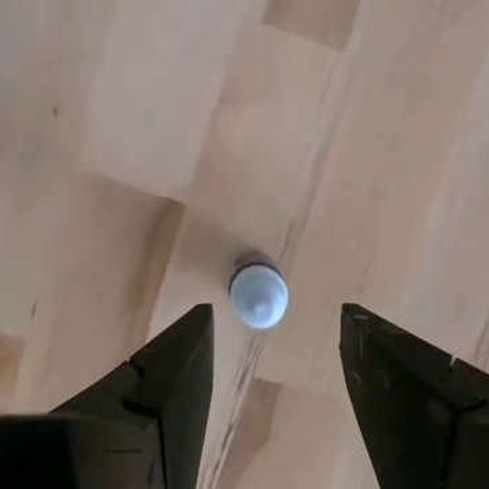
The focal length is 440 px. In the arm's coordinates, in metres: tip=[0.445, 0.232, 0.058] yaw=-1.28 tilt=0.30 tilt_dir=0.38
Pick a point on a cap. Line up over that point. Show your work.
Cap: pixel (260, 294)
Where the gripper would land: (277, 303)
Offset right in the picture ~ -0.005 m
Offset up in the picture ~ 0.003 m
Picture right, in the arm's axes = (cos(yaw), sin(yaw)) = (cos(-1.28), sin(-1.28)) = (0.287, -0.958)
Picture up, in the arm's axes = (-sin(yaw), cos(yaw)) = (0.958, 0.287)
Move = offset right * picture right + offset up * picture up = -0.005 * (0.287, -0.958) + 0.003 * (0.958, 0.287) = (0.001, 0.006) m
New position = tip + move = (0.445, 0.232) + (0.001, 0.006) = (0.446, 0.238) m
Length of the move = sqrt(0.001**2 + 0.006**2) = 0.006 m
Lined up before the move (within 0.02 m)? 0.006 < 0.02, so yes
